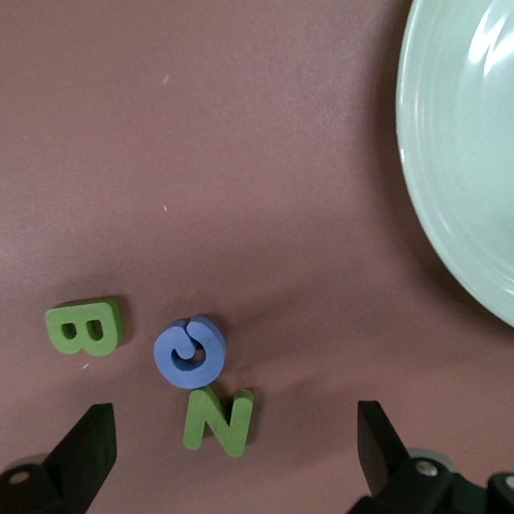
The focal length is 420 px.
Which way is the mint green plate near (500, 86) from the gripper, left or right?
Options: right | left
=> right
From the camera's perspective on the wrist, up or down to point at the mint green plate?
Options: down | up
=> up
